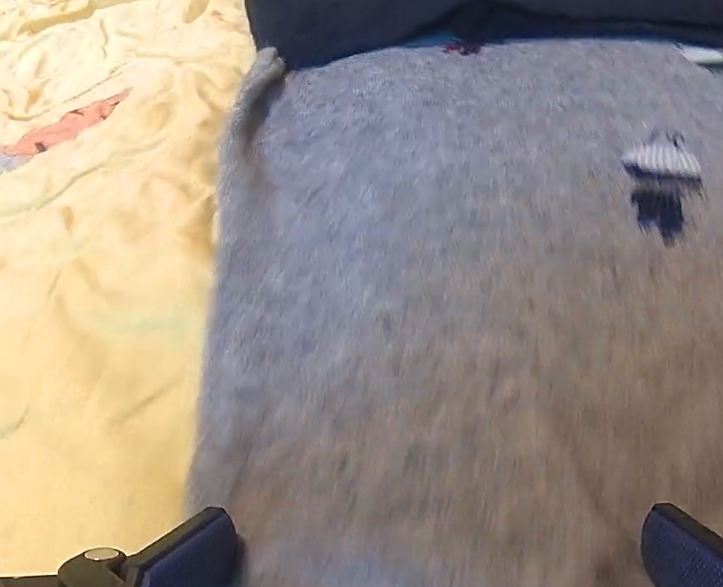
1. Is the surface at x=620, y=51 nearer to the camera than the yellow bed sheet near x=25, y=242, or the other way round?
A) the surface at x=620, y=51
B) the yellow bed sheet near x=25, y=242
B) the yellow bed sheet near x=25, y=242
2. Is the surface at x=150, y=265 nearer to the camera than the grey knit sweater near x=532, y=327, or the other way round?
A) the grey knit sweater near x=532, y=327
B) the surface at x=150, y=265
A) the grey knit sweater near x=532, y=327
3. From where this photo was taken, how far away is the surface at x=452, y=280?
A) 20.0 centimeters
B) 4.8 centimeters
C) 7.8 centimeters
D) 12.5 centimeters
A) 20.0 centimeters
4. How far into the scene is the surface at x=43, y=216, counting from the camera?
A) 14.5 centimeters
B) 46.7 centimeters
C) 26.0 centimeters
C) 26.0 centimeters
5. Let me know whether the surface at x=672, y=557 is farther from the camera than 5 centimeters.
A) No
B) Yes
B) Yes
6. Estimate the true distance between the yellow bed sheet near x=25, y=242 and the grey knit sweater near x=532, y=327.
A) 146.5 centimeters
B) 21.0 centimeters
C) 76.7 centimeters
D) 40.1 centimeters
B) 21.0 centimeters
